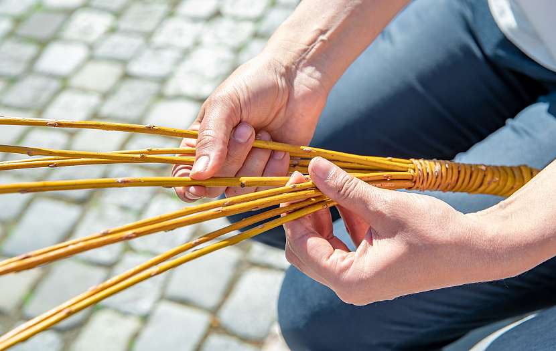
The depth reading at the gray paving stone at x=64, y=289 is 96.4 centimeters.
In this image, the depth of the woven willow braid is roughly 67.5 centimeters.
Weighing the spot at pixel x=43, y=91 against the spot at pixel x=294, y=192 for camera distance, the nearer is the spot at pixel x=294, y=192.
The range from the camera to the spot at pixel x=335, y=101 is 78.4 centimeters.
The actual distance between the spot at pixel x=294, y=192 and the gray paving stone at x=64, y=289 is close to 42.5 centimeters.
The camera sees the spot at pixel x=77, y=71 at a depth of 121.1 centimeters.
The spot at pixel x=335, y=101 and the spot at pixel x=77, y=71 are 54.0 centimeters apart.
